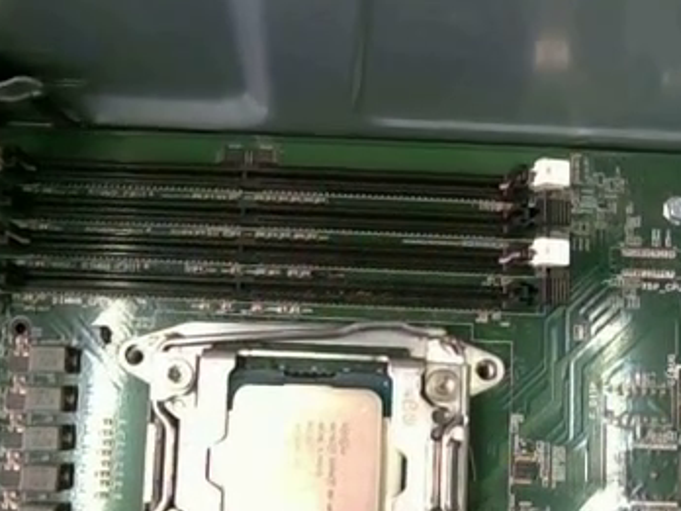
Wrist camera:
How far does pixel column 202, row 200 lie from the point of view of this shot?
8.3 in
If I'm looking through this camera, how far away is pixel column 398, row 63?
7.1 in
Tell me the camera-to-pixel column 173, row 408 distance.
7.9 in
